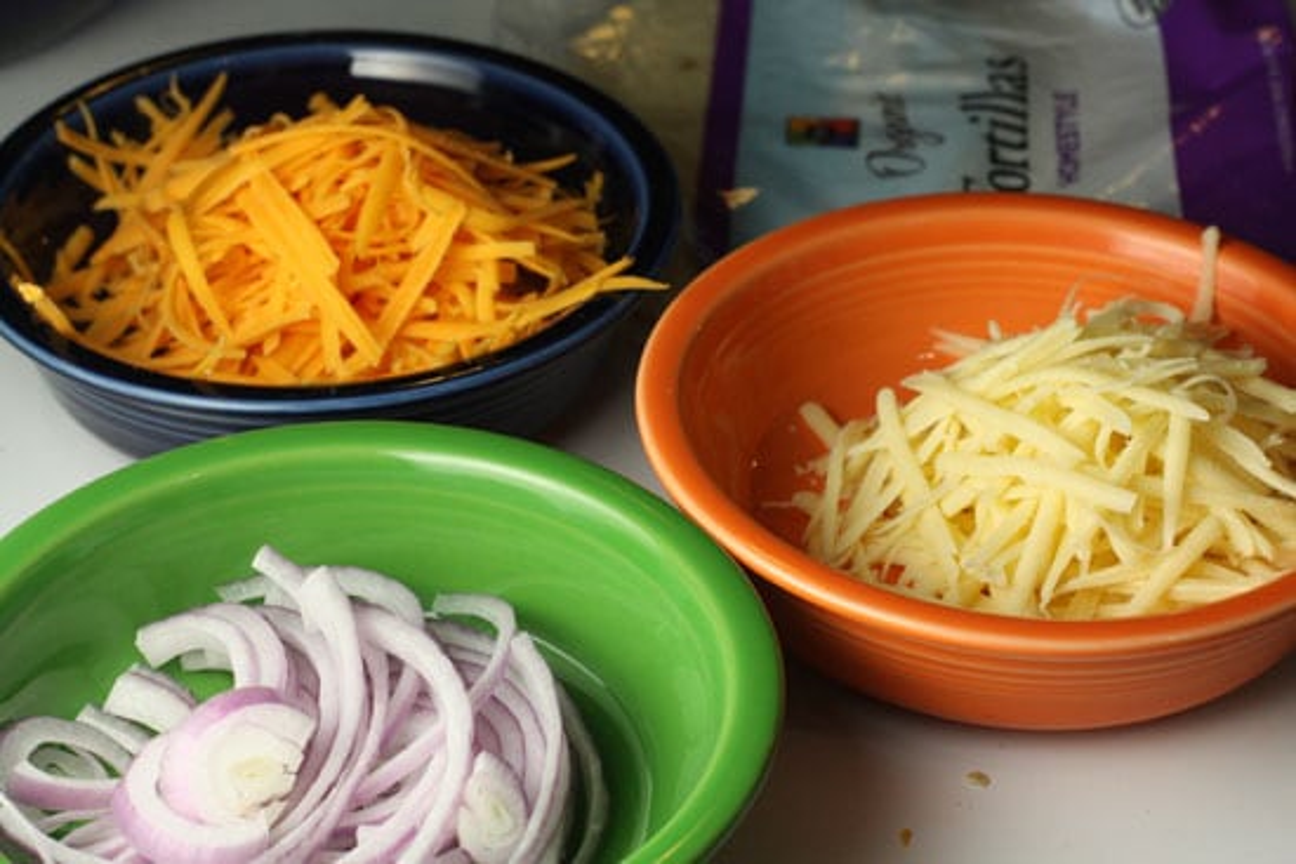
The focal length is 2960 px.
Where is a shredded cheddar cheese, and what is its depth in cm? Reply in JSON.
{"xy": [319, 246], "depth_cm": 69.4}
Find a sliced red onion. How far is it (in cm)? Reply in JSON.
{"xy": [234, 756], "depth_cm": 56.1}
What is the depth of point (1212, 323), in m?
0.70
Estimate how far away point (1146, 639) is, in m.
0.58
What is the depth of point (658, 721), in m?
0.60
